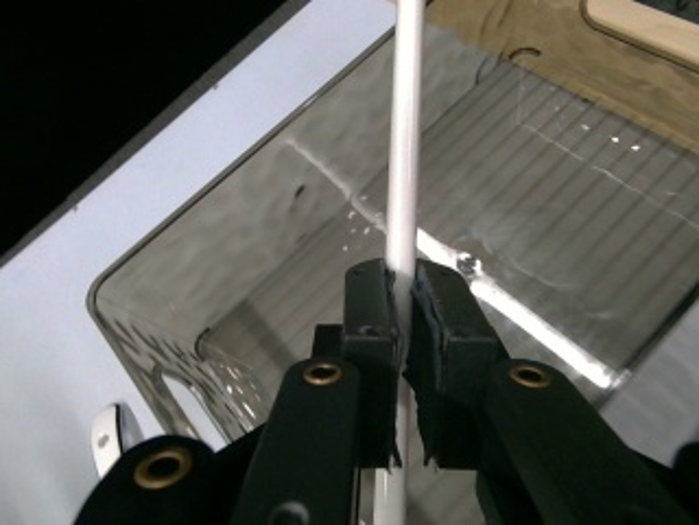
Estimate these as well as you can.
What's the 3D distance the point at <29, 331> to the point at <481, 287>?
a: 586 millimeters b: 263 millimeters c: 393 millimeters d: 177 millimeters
b
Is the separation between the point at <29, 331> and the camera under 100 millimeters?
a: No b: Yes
a
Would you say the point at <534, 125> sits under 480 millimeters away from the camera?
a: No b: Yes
b
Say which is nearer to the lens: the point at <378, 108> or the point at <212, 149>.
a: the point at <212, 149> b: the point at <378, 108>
b
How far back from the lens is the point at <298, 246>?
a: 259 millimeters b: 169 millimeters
a
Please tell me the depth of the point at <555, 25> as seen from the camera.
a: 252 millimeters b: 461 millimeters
a
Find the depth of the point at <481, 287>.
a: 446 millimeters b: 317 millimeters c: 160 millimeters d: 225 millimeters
d
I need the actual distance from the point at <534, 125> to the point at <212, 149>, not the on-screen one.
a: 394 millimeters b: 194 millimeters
b
